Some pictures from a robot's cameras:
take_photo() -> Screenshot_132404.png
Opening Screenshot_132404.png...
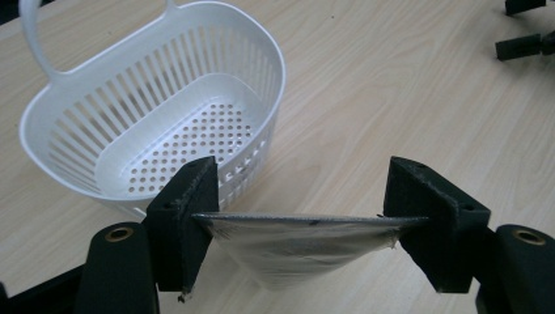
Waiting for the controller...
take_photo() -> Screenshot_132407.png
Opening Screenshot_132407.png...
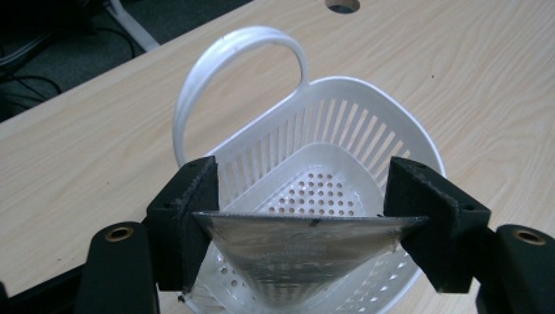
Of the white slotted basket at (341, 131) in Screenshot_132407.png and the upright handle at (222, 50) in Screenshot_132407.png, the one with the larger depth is the white slotted basket.
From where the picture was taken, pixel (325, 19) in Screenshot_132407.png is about 38 centimeters away.
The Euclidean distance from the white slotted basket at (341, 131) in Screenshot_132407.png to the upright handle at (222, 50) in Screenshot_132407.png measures 13 centimeters.
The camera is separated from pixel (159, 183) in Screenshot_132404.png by 25 centimeters.
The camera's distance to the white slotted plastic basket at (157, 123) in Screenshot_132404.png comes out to 26 centimeters.
